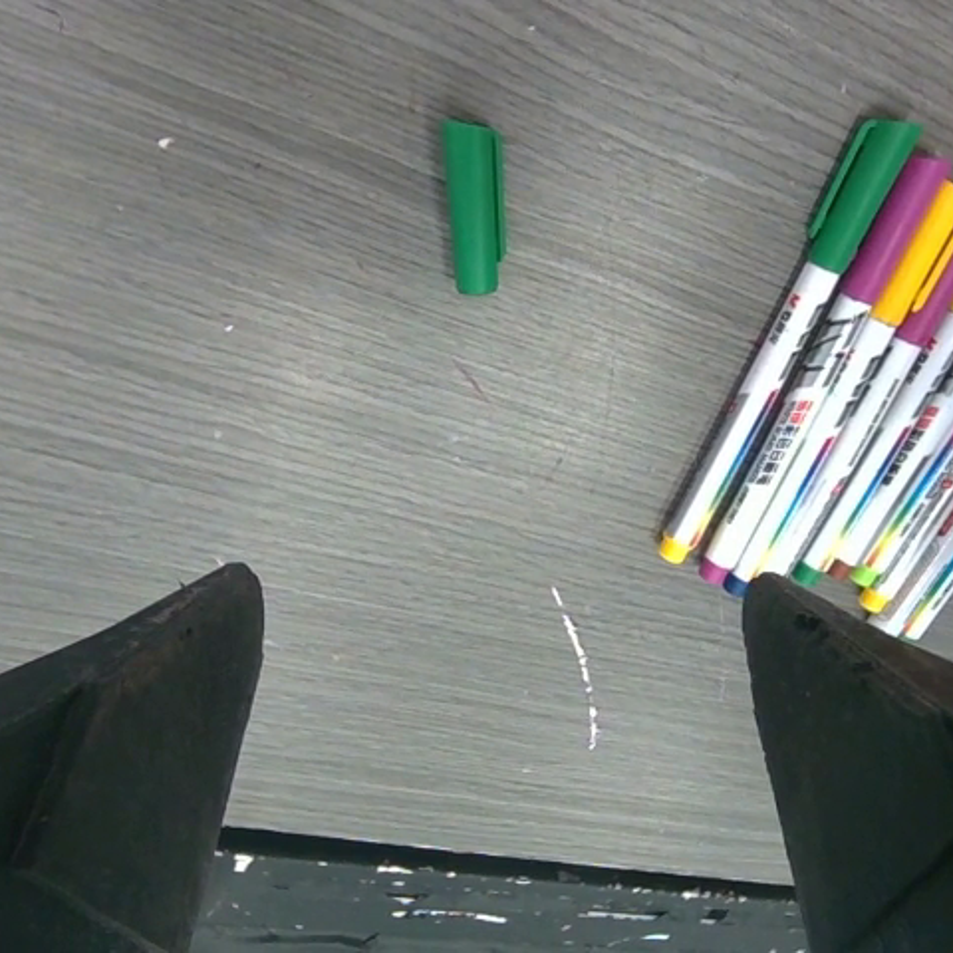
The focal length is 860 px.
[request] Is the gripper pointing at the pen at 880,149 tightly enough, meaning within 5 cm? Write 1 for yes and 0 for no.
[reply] 0
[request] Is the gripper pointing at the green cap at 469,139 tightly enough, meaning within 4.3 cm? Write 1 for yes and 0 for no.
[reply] 1
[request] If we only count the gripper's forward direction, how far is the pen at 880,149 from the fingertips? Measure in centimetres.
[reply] around 12.5 cm
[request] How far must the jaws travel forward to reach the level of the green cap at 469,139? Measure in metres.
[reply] around 0.104 m
